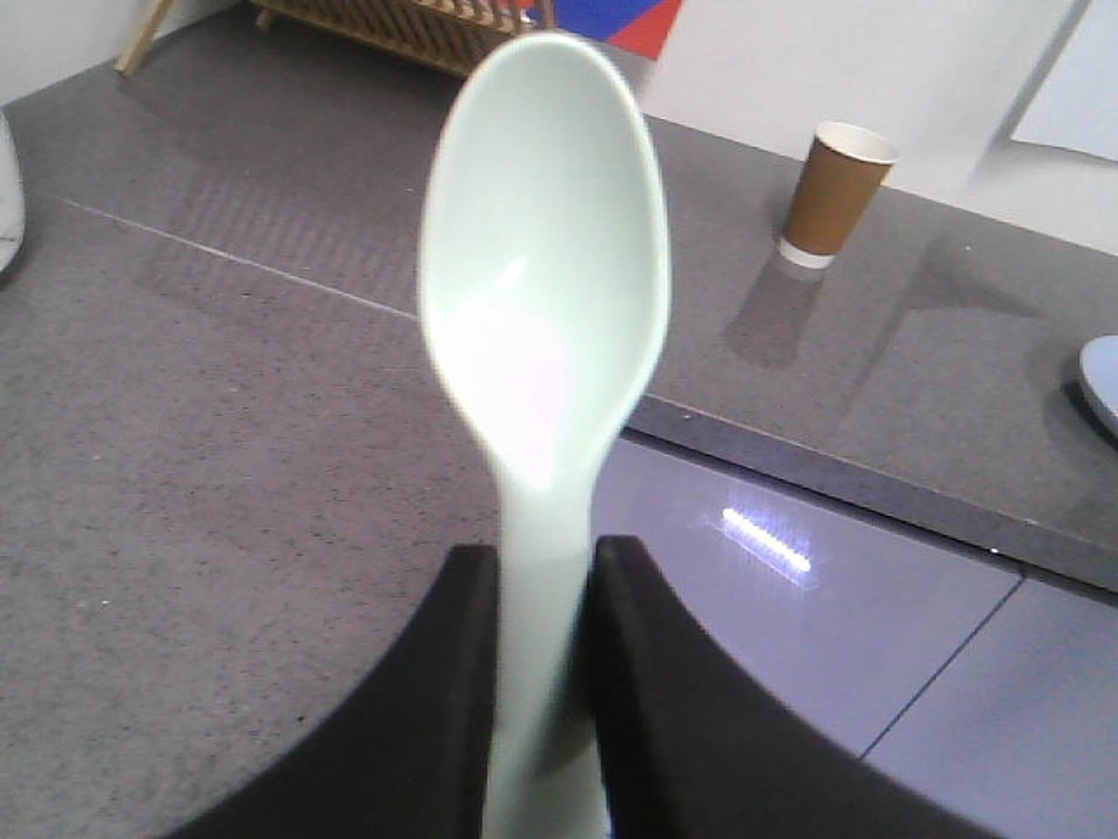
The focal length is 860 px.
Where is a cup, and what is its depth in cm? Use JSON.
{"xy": [851, 158], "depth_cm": 84.3}
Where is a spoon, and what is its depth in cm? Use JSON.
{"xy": [545, 266], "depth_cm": 14.2}
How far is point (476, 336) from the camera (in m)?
0.134
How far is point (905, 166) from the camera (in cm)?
113.3
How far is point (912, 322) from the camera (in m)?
0.885
